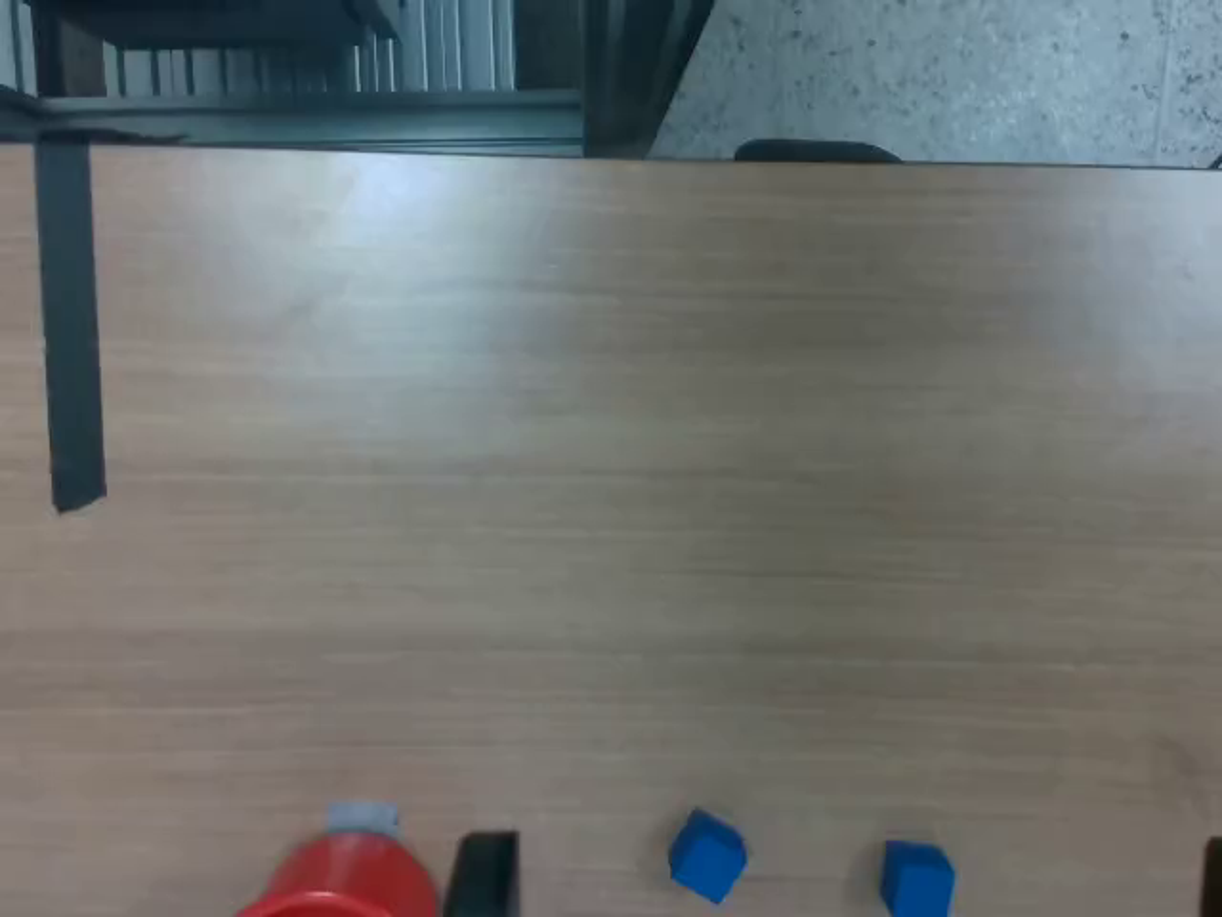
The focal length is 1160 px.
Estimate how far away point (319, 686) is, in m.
0.53
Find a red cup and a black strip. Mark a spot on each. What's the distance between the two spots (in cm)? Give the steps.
Red cup: pixel (350, 874), depth ~ 49.0 cm
Black strip: pixel (62, 161), depth ~ 49.6 cm
Offset in the image plane ~ 32.2 cm
Depth offset = 49.6 - 49.0 = 0.6 cm
Straight-line distance = sqrt(offset in the image plane**2 + depth offset**2) = sqrt(32.2**2 + 0.6**2) = 32.2 cm
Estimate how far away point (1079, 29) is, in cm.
124.6
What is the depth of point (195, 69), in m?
1.06
